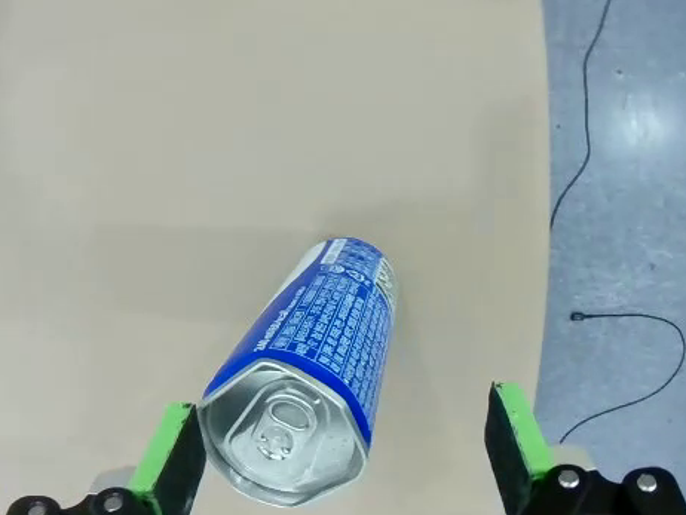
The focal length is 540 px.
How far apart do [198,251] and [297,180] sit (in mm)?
67

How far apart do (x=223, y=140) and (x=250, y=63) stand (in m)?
0.041

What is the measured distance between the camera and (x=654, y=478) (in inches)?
3.40

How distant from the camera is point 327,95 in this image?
0.247 m

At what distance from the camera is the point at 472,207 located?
0.258 m

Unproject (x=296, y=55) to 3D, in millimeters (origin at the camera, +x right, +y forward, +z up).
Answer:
(-21, 241, 96)

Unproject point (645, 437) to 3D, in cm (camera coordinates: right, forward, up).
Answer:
(86.7, 130.0, -51.6)

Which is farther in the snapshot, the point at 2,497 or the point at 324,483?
the point at 2,497

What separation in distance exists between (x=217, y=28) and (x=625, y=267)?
119.2 centimetres

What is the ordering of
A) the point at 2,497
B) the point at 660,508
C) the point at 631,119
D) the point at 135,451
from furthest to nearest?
the point at 631,119
the point at 2,497
the point at 135,451
the point at 660,508

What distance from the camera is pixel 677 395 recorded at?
1.252 m

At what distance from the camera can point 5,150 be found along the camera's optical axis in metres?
0.267

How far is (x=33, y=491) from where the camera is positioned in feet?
1.169

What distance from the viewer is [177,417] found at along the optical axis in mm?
128

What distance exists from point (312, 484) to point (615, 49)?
118.8 cm

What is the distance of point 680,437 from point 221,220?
157.4cm

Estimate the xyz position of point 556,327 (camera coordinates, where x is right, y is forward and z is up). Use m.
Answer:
(0.517, 1.219, -0.171)

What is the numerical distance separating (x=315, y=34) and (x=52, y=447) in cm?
33.2

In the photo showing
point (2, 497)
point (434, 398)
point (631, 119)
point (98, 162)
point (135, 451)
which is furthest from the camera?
point (631, 119)

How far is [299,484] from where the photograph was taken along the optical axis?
14.5cm

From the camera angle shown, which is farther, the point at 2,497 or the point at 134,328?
the point at 2,497

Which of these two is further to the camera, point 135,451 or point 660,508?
point 135,451

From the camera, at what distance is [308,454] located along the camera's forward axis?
141 mm
